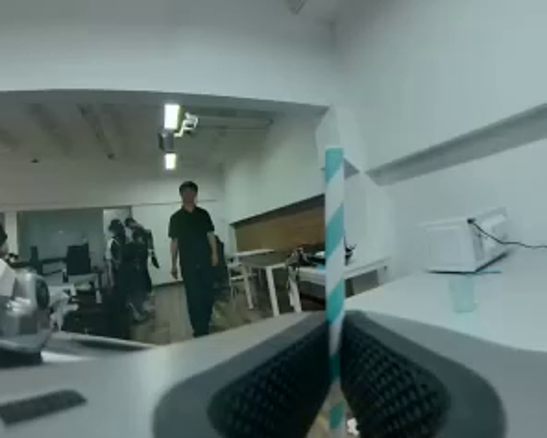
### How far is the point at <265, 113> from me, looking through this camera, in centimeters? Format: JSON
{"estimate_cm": 414.9}

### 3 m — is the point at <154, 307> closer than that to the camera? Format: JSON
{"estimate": false}

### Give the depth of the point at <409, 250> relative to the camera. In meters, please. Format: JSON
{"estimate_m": 2.070}

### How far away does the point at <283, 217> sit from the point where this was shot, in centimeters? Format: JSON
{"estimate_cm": 456.2}

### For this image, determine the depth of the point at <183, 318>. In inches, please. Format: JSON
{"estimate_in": 164.0}

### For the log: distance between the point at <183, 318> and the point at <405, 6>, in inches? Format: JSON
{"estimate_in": 182.1}

